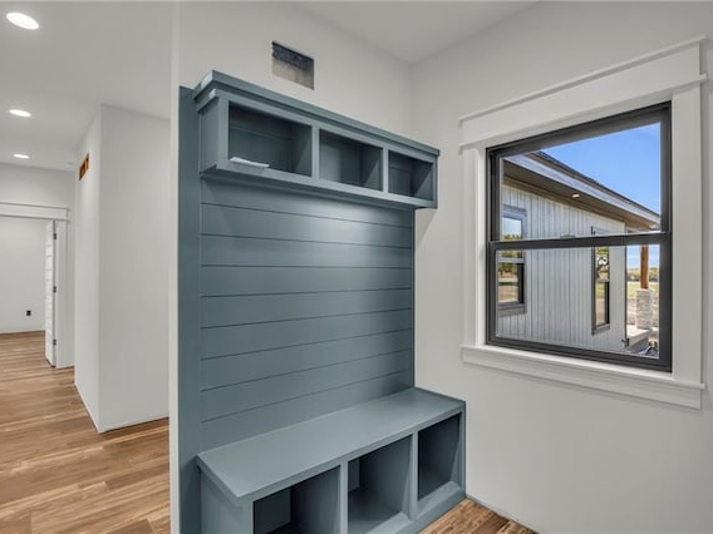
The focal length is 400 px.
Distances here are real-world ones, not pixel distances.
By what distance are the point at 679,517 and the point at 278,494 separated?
71.2 inches

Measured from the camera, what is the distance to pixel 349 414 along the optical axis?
2250 millimetres

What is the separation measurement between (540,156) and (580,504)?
183 cm

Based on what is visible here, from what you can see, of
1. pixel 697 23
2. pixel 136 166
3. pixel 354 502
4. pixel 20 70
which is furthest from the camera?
pixel 136 166

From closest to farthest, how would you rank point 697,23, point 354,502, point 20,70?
point 697,23
point 354,502
point 20,70

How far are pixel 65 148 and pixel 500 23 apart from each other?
492cm

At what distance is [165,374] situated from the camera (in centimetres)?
380

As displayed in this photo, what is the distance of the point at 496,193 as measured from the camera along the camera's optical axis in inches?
95.8

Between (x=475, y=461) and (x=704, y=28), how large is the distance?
7.82ft

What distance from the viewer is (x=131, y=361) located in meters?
3.60

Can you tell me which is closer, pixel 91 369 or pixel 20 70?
pixel 20 70

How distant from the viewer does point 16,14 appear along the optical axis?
2.23 metres

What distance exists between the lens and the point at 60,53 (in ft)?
8.64

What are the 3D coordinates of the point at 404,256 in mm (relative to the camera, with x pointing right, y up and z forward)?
(322, 71, 2686)

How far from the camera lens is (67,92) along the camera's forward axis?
10.6 feet

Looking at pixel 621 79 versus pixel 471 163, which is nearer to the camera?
pixel 621 79

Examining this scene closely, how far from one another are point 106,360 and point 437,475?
2888mm

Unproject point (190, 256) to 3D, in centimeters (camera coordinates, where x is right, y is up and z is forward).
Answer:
(-73, 5, 173)

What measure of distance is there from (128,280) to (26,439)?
1.52 meters

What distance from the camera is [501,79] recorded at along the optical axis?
2.30 meters

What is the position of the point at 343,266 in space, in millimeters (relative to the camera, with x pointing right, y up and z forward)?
(-78, 3, 2329)

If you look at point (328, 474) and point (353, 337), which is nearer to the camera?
point (328, 474)

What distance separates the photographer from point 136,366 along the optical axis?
3.63 metres
